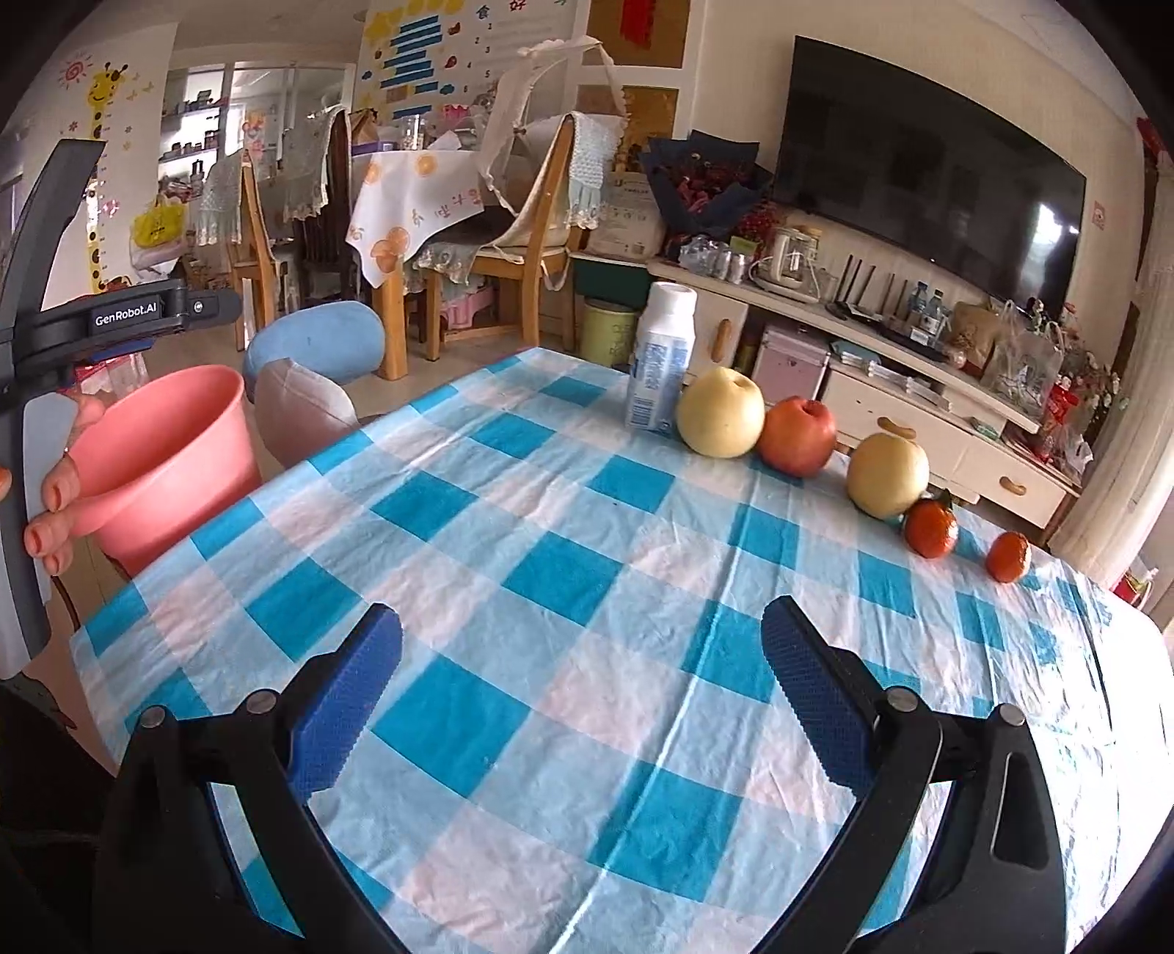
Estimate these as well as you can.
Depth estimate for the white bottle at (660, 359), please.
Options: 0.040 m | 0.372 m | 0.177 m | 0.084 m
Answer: 0.372 m
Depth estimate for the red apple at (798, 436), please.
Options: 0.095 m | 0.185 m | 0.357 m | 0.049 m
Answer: 0.357 m
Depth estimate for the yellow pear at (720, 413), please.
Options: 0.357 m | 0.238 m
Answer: 0.357 m
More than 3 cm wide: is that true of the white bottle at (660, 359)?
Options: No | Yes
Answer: Yes
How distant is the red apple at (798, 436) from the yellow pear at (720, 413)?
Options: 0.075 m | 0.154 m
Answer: 0.075 m
